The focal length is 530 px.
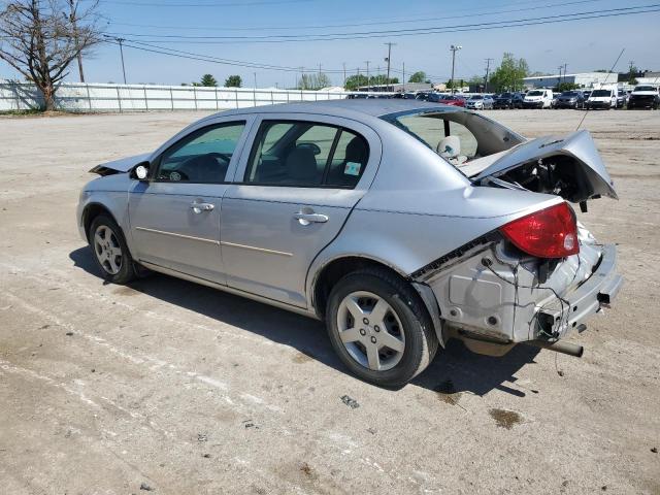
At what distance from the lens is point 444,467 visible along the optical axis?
8.51ft

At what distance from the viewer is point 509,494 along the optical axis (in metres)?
2.40

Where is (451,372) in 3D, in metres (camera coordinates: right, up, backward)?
(0.79, -0.82, -3.46)

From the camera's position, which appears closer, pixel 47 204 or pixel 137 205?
pixel 137 205

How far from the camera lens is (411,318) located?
2.98 meters

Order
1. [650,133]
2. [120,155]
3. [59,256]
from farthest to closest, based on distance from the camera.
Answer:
[650,133] > [120,155] > [59,256]

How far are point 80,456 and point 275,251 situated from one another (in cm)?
162

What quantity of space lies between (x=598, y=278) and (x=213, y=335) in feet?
8.88

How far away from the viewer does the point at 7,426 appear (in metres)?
2.98

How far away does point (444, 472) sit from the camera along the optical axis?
256 centimetres

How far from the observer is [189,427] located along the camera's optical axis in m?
2.96

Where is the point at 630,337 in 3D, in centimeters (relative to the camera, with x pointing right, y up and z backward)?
(219, -66, -385)

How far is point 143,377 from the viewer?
3482 mm

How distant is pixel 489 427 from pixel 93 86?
5235 centimetres

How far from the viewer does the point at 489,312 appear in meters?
2.73

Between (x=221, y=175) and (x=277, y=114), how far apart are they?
0.63m

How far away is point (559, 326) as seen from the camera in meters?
2.74

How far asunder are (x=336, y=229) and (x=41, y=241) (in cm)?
523

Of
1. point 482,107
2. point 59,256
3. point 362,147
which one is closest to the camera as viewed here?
point 362,147

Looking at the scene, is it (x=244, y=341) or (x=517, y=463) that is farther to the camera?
(x=244, y=341)

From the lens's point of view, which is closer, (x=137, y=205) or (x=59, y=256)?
(x=137, y=205)

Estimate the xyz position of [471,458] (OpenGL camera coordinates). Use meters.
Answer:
(0.71, -1.06, -2.66)

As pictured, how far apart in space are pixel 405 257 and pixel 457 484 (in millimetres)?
1160
